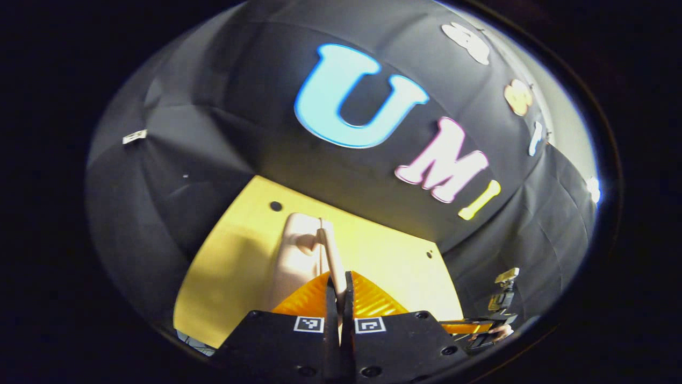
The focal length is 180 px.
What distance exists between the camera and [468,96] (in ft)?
1.277

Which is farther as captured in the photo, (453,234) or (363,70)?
(453,234)

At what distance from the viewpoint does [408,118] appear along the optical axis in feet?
1.535

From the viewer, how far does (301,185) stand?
0.657 metres

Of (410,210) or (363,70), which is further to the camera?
(410,210)

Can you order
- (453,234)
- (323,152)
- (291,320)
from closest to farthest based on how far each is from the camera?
(291,320) < (323,152) < (453,234)

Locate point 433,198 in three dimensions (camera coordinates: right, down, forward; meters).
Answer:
(0.409, 0.029, 0.684)

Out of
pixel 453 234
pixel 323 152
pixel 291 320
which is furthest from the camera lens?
pixel 453 234

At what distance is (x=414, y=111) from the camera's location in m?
0.449

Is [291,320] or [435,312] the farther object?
[435,312]

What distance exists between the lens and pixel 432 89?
1.303 feet

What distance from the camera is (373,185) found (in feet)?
2.122

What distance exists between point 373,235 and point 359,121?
54.8cm

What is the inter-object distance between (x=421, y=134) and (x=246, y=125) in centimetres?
58.3

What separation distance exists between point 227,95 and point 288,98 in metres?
0.222

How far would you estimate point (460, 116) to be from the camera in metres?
0.446

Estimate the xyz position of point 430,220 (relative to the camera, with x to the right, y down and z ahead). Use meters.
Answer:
(0.460, 0.162, 0.786)

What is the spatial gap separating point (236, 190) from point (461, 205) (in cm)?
108.1

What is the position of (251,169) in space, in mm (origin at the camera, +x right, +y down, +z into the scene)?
(-356, -102, 612)

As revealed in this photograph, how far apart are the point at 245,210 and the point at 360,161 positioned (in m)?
0.446

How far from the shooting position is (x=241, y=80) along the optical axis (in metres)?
0.351

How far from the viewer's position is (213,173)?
1.766 feet

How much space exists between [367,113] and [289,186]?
425 mm
